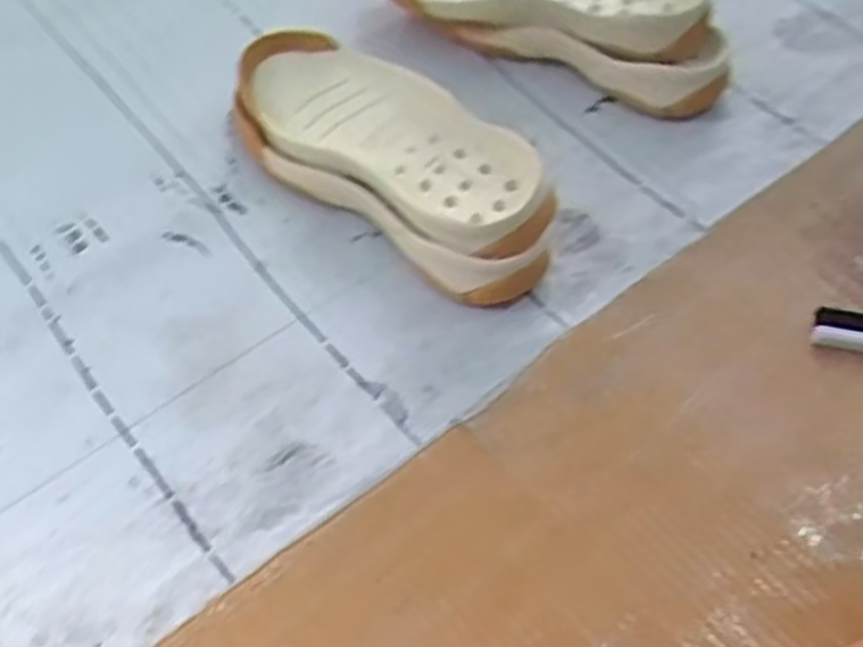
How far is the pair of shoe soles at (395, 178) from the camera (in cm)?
55.4
